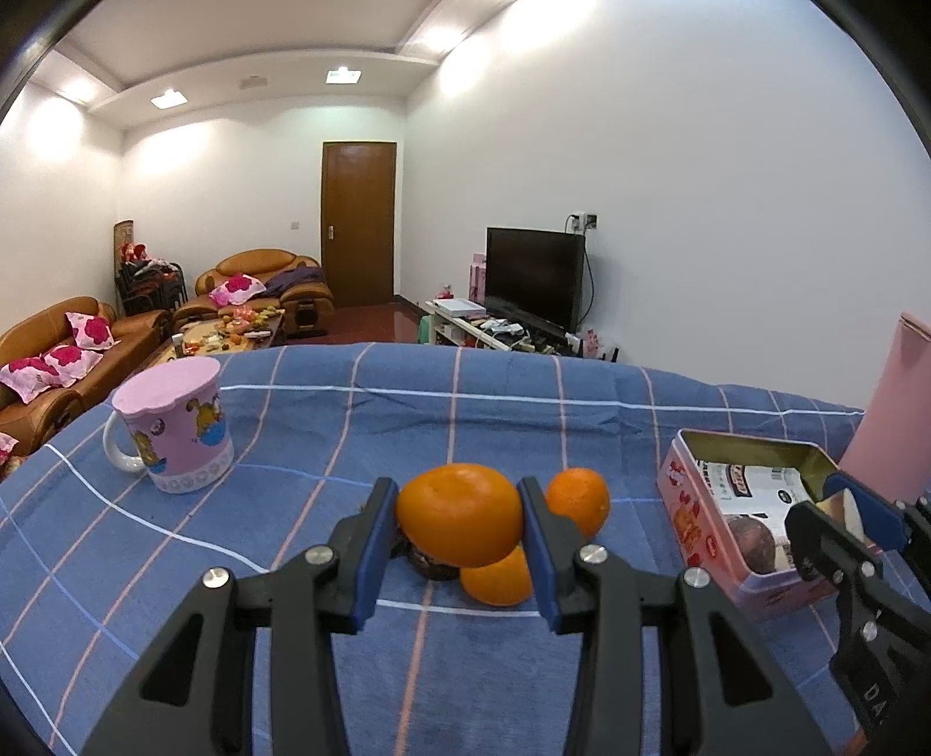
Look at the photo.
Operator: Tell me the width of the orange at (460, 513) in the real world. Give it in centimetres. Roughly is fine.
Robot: roughly 4 centimeters
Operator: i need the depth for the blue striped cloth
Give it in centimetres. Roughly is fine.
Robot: roughly 12 centimeters
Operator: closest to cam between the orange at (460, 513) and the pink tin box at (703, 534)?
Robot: the orange
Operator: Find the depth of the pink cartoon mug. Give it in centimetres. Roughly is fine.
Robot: roughly 19 centimeters
